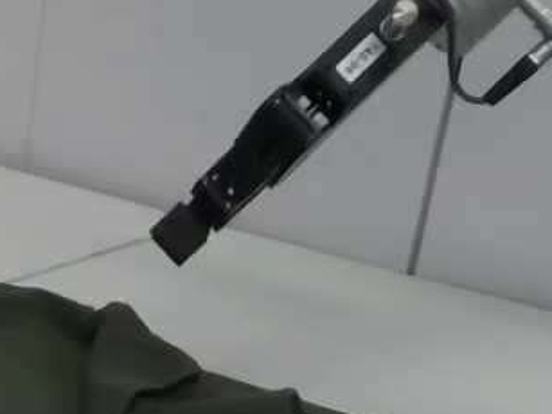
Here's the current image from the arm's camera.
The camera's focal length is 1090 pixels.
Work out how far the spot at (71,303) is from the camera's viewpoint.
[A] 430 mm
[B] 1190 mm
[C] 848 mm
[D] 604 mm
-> [D] 604 mm
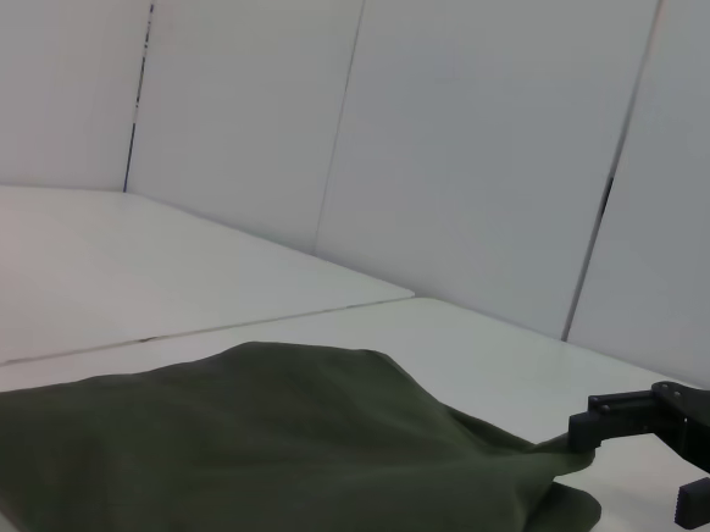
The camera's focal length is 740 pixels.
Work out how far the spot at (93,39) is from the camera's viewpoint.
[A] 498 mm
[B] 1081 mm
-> [B] 1081 mm
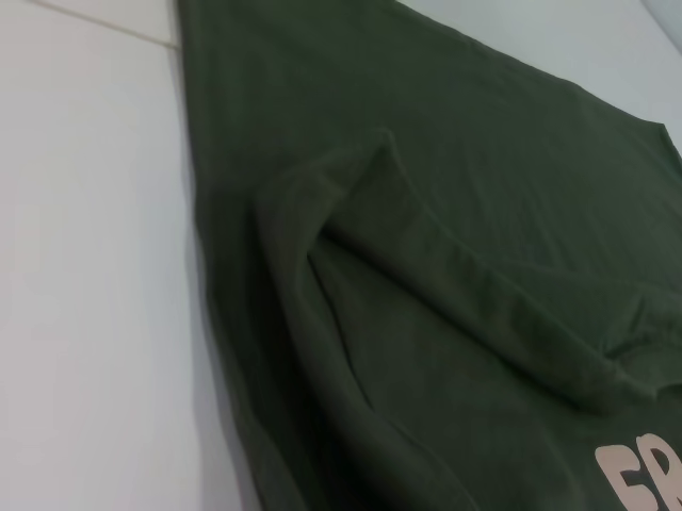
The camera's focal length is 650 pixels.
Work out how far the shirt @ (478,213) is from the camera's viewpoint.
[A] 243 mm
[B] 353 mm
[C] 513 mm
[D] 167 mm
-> [B] 353 mm
